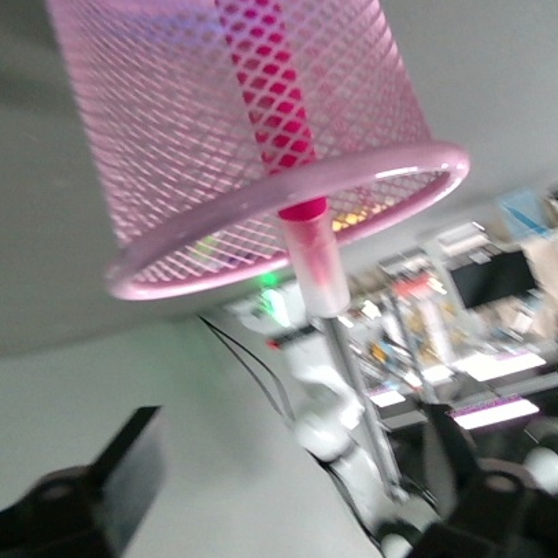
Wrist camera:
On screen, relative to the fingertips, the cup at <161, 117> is higher.
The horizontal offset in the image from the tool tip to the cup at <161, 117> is 2.1 cm left.
